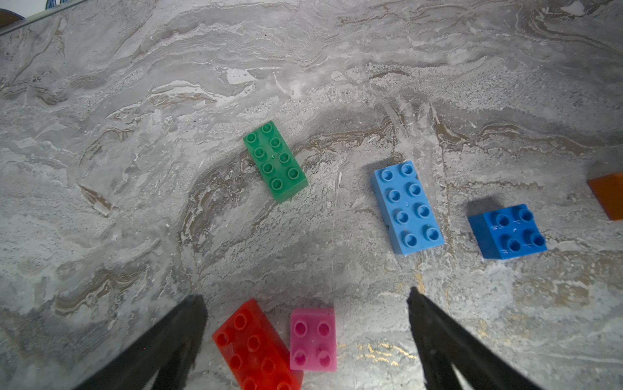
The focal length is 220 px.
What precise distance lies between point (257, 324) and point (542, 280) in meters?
0.212

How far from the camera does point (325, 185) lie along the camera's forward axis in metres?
0.200

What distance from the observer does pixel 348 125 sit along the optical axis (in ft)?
0.700

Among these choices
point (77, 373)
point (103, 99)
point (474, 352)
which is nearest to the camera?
point (474, 352)

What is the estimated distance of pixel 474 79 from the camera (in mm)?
212

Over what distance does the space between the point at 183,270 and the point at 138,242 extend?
54 mm

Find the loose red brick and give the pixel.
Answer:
(253, 347)

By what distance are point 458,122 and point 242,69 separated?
0.752ft

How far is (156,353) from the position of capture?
6.5 cm

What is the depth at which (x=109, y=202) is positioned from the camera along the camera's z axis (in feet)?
0.709

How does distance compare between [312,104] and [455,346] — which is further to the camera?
[312,104]

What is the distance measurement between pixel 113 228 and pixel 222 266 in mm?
117

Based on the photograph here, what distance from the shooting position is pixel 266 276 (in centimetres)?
18.2

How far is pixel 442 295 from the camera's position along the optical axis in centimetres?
16.6

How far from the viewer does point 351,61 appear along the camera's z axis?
0.234 metres

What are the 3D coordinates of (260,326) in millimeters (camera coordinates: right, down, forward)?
(-33, 94, 154)

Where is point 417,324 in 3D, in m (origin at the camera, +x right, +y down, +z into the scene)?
(0.048, 0.057, 0.094)

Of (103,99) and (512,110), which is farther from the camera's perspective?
(103,99)
